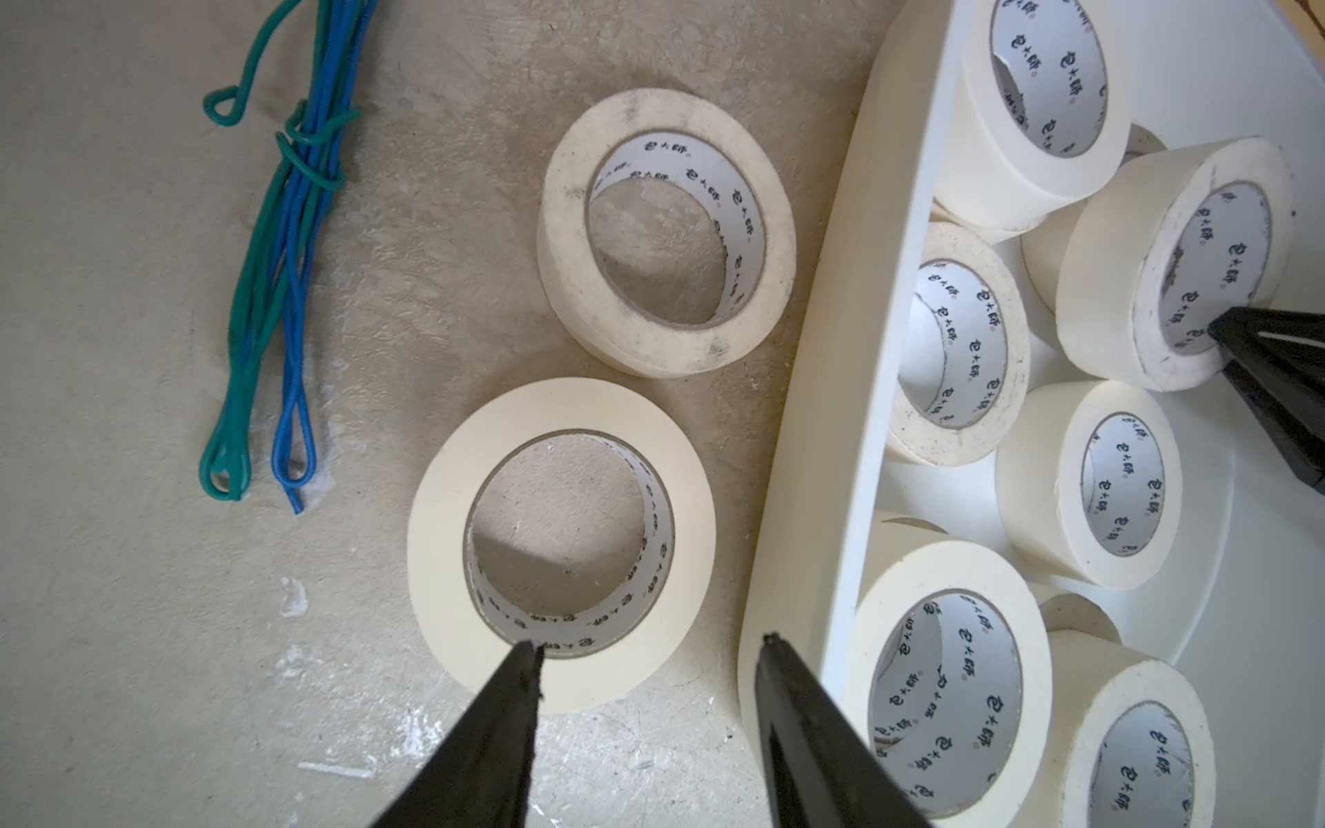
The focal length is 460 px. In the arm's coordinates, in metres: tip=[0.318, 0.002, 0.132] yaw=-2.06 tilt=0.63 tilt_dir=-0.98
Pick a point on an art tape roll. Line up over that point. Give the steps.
Art tape roll: at (609, 645)
Going straight down, the gripper lands at: (569, 546)
Gap right in the picture ≈ 0.011 m
Gap up in the picture ≈ -0.028 m
Picture right, in the arm's axes = (cos(yaw), sin(yaw)) = (cos(-2.06), sin(-2.06)) = (-0.470, -0.883)
Picture up, in the arm's axes = (-sin(yaw), cos(yaw)) = (0.883, -0.470)
Move = gap right * picture right + gap up * picture up = 0.011 * (-0.470, -0.883) + (-0.028) * (0.883, -0.470) = (-0.030, 0.003) m
Target = tip + move = (0.318, 0.002) + (-0.030, 0.003) = (0.288, 0.005) m
Length of the move = sqrt((-0.030)^2 + 0.003^2) = 0.030 m
Lined up already (within 0.02 m)? 0.030 >= 0.02, so no
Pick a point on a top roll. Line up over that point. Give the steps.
Top roll: at (1042, 116)
Going straight down, the gripper lands at: (569, 546)
Gap right in the picture ≈ 0.245 m
Gap up in the picture ≈ 0.211 m
Picture right, in the arm's axes = (cos(yaw), sin(yaw)) = (cos(-2.06), sin(-2.06)) = (-0.470, -0.883)
Picture up, in the arm's axes = (-sin(yaw), cos(yaw)) = (0.883, -0.470)
Move = gap right * picture right + gap up * picture up = 0.245 * (-0.470, -0.883) + 0.211 * (0.883, -0.470) = (0.071, -0.316) m
Target = tip + move = (0.318, 0.002) + (0.071, -0.316) = (0.389, -0.314) m
Length of the move = sqrt(0.071^2 + (-0.316)^2) = 0.324 m
Lined up already (within 0.02 m)? 0.324 >= 0.02, so no
